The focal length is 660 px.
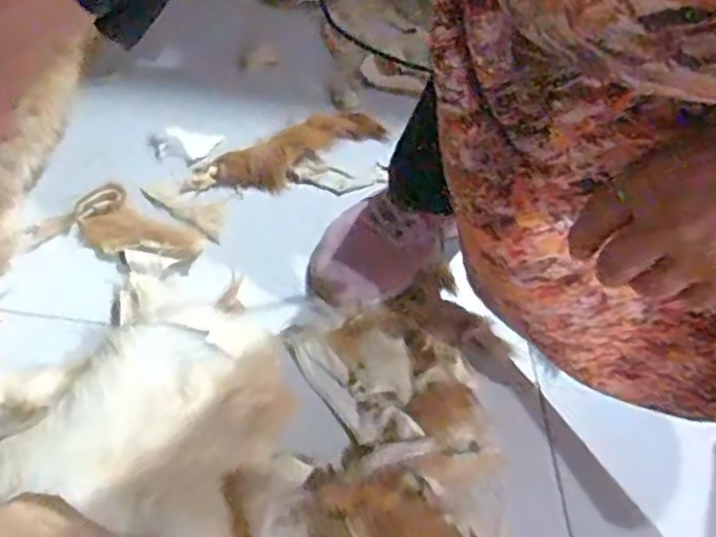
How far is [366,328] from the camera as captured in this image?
0.628 metres

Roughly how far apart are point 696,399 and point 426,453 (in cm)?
19.3

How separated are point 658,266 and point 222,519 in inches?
11.19

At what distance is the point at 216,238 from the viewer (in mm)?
662

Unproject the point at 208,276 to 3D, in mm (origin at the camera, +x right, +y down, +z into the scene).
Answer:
(-146, 8, 629)

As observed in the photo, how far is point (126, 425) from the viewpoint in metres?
0.465

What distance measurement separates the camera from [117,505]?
16.28 inches

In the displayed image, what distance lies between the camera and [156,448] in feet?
1.484

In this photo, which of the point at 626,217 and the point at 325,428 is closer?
the point at 626,217

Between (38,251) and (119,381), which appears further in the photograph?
(38,251)

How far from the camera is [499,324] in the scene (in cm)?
66.5

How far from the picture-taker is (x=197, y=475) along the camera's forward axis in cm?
44.1

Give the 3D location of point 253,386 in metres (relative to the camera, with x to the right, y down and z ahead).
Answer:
(-0.084, 0.091, 0.524)

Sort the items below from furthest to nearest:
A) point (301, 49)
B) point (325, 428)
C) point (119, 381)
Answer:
1. point (301, 49)
2. point (325, 428)
3. point (119, 381)

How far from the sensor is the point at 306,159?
0.744 m

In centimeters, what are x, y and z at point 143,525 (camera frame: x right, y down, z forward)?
(-13.2, 15.4, 40.6)

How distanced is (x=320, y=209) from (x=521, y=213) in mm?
293

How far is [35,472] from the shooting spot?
1.386 ft

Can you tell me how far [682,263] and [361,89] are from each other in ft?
1.847

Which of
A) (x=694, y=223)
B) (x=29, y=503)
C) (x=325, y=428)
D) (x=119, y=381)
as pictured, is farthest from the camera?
(x=325, y=428)

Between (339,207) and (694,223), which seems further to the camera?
(339,207)

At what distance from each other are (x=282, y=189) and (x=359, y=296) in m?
0.161

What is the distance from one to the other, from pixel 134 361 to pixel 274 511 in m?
0.175
